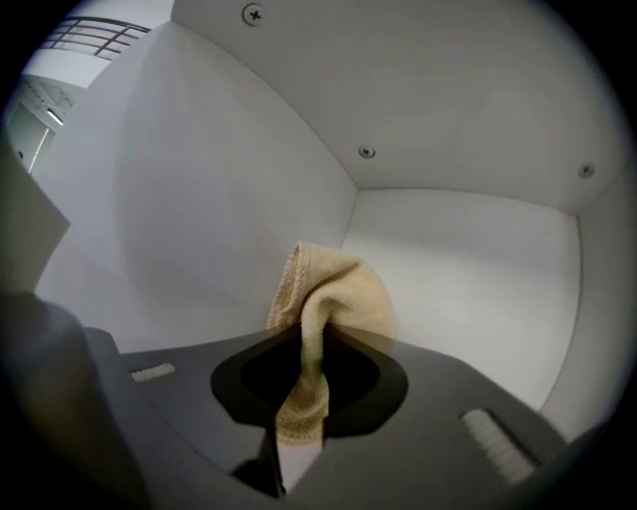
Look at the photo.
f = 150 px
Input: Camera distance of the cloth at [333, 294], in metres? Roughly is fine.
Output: 0.10
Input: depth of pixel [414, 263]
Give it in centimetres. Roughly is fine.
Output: 12
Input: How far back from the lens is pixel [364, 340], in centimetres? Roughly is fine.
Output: 7
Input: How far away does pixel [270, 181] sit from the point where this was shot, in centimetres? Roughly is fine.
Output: 10
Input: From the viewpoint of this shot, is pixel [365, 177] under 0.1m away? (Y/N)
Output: N
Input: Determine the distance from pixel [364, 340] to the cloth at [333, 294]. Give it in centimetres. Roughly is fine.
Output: 4
